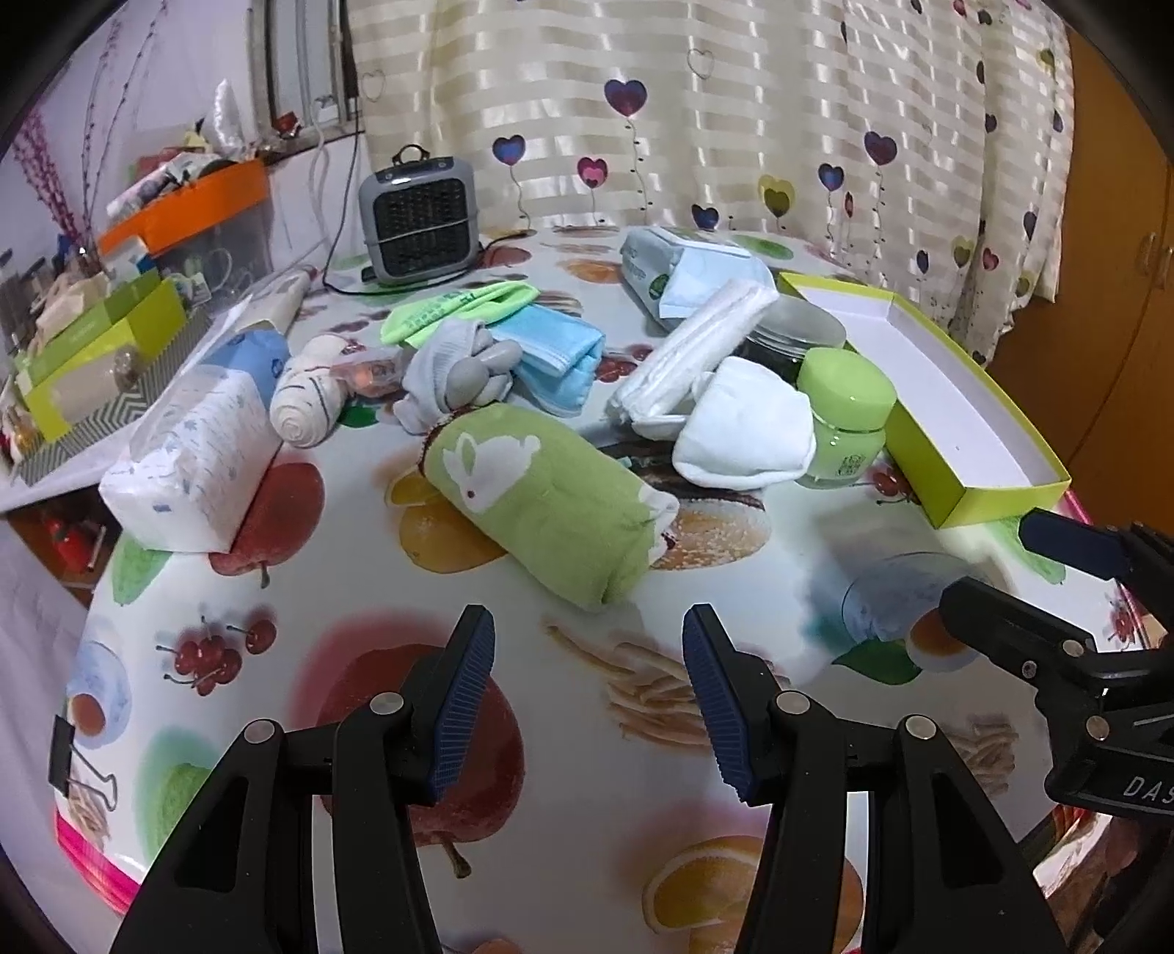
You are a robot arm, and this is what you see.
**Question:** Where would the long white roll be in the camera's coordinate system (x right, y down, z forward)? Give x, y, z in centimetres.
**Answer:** (5.3, -7.8, 21.0)

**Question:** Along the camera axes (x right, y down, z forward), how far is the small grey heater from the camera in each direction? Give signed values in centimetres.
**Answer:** (-16.2, -28.0, 36.4)

